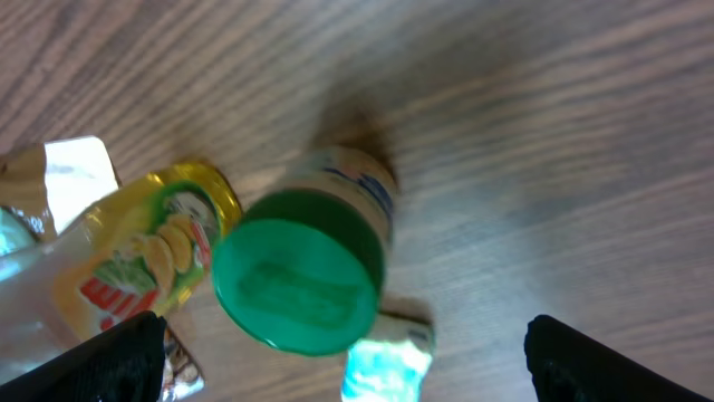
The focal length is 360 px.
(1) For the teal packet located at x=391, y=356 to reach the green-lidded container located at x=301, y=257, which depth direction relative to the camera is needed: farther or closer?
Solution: closer
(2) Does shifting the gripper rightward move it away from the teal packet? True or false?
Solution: false
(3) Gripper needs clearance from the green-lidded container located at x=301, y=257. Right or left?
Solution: right
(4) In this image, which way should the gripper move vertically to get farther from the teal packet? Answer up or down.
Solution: up
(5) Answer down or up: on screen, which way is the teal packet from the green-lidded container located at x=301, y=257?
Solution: down
